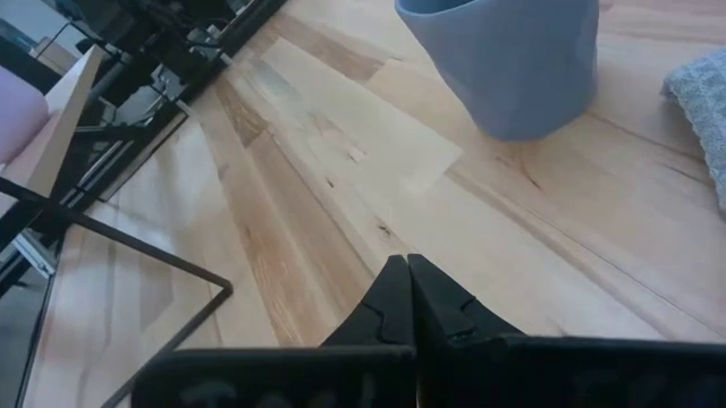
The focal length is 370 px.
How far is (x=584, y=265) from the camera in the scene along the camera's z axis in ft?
0.54

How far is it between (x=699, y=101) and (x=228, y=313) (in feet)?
1.00

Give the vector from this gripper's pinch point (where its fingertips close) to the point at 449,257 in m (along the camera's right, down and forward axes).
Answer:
(0.037, 0.010, 0.094)

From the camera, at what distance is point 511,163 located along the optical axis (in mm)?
212

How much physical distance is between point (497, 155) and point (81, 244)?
629 mm

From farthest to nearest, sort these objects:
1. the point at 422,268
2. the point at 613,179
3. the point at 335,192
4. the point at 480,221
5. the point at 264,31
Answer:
the point at 264,31 → the point at 335,192 → the point at 480,221 → the point at 613,179 → the point at 422,268

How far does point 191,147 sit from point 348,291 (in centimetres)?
38.9

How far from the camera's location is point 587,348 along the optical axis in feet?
0.12

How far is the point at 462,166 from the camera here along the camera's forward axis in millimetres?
231

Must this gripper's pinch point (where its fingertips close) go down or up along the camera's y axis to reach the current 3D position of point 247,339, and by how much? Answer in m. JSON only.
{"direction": "down", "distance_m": 0.076}

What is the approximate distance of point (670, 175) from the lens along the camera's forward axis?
162 mm

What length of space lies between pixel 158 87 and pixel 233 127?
320 millimetres

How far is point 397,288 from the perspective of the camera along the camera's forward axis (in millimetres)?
81

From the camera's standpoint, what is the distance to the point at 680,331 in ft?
0.44

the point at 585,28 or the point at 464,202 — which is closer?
the point at 585,28

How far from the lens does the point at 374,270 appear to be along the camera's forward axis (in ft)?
0.75

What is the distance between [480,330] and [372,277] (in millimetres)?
165

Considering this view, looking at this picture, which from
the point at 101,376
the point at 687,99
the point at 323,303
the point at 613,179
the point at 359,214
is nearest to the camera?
the point at 687,99

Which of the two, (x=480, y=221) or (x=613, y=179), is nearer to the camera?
(x=613, y=179)

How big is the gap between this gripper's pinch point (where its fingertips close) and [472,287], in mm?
93

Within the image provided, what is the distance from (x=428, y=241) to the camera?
0.22 m

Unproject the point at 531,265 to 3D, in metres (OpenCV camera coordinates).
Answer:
(0.081, 0.029, 0.176)

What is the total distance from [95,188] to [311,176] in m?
0.51

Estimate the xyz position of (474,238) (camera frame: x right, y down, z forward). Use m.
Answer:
(0.061, 0.018, 0.200)

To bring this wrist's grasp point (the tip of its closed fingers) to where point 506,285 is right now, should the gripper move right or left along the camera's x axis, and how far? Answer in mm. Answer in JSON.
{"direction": "right", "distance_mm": 59}

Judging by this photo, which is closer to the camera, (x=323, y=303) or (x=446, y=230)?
(x=446, y=230)

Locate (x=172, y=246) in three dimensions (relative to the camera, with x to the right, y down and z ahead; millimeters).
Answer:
(-204, 44, 392)
